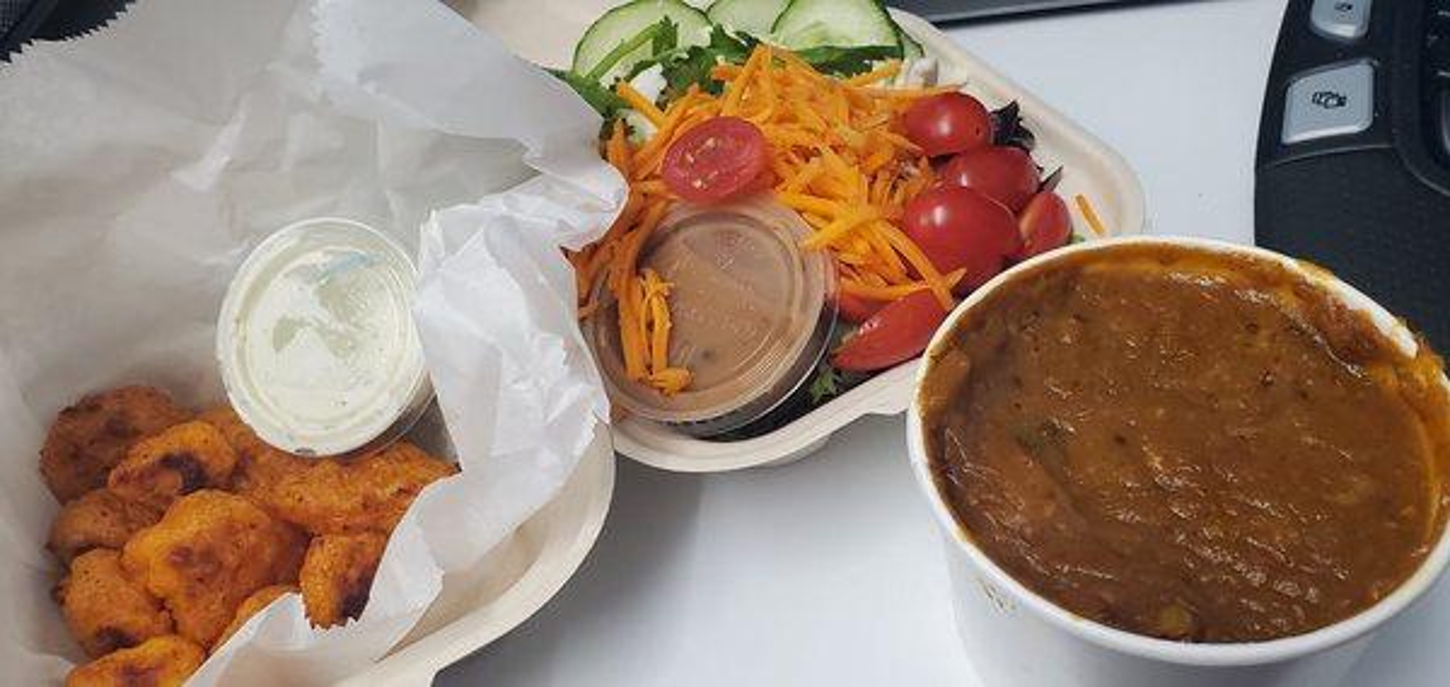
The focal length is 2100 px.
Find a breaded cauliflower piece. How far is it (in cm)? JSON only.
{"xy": [344, 487], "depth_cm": 53.0}
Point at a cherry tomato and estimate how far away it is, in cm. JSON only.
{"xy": [892, 335], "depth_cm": 52.8}
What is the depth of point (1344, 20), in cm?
58.3
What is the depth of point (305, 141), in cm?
57.5
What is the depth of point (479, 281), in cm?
51.7
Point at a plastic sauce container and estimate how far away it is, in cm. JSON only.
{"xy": [728, 315], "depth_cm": 54.5}
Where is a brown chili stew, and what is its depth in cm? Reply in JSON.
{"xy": [1187, 443], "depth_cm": 44.6}
